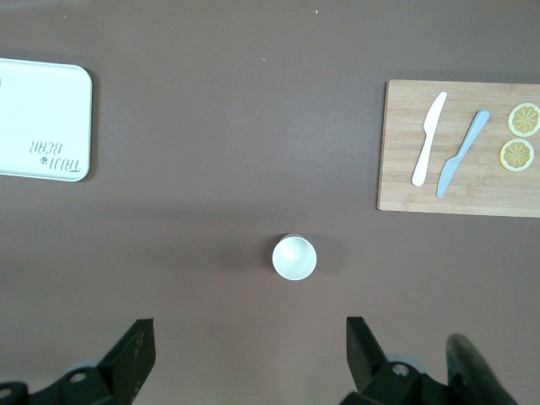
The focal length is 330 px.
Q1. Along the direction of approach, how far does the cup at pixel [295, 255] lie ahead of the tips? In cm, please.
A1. 39.5 centimetres.

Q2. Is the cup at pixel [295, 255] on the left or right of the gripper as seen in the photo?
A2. Right.

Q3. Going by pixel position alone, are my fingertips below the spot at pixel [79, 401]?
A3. No.

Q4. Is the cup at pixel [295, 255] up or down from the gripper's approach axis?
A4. Down.

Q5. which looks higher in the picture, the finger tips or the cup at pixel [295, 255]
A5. The cup at pixel [295, 255].

